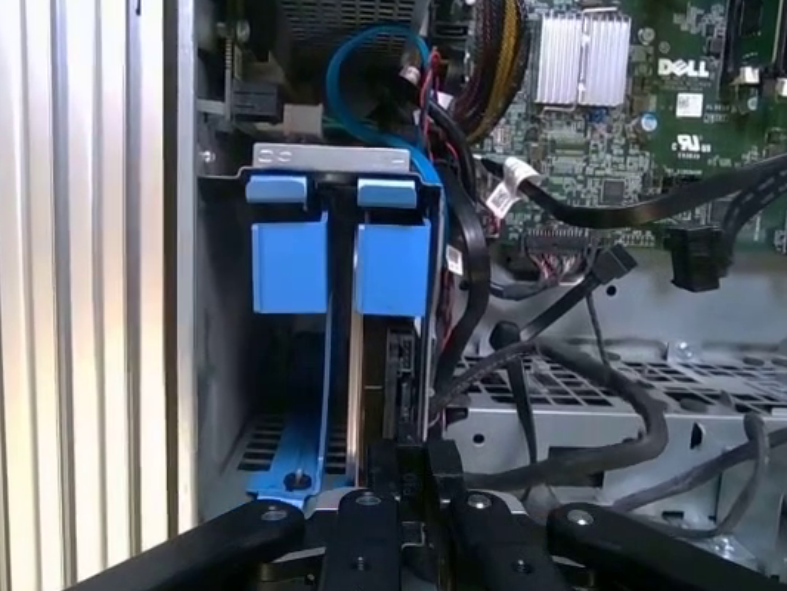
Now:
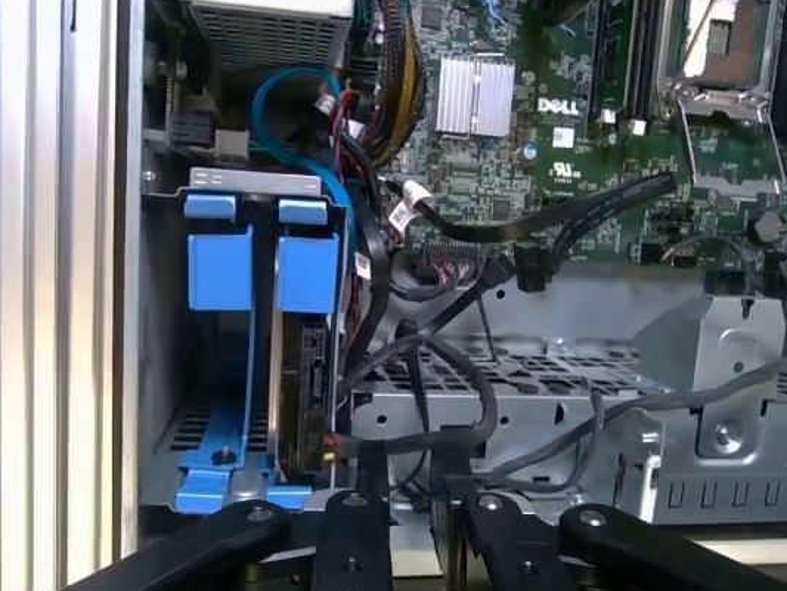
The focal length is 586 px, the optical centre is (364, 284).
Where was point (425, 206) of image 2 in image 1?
[533, 186]
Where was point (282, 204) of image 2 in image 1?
[362, 184]
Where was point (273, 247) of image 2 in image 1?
[352, 237]
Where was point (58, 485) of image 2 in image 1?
[129, 493]
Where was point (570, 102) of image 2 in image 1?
[698, 62]
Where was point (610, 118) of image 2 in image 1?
[752, 78]
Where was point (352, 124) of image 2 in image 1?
[440, 95]
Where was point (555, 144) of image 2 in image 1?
[680, 113]
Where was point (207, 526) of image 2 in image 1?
on the gripper
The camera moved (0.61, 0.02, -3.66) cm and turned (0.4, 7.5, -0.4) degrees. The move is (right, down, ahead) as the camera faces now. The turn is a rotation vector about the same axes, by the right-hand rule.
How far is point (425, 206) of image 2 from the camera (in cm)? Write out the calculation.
In image 1: (533, 186)
Lens distortion: small
With the camera's turn undone = (533, 186) rotated by (-0.4, -7.5, 0.4) degrees = (453, 194)
Shift in x = 453 - 425 = 28 px
Pixels from centre = 453 - 364 = 89 px
Depth = (focal length × move right - pixels from centre × move ahead) / shift = (586 × 0.61 - 89 × (-3.66)) / 28 = (357.46 - (-325.74)) / 28 = 683.2 / 28 = 24.4 cm
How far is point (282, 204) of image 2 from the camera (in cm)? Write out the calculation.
In image 1: (362, 184)
Lens distortion: small
With the camera's turn undone = (362, 184) rotated by (-0.4, -7.5, 0.4) degrees = (286, 187)
Shift in y = 187 - 204 = -17 px
Pixels from centre = 187 - 284 = -97 px
Depth = (focal length × move down - pixels from centre × move ahead) / shift = (586 × 0.02 - (-97) × (-3.66)) / (-17) = (11.72 - 355.02) / (-17) = -343.3 / (-17) = 20.2 cm
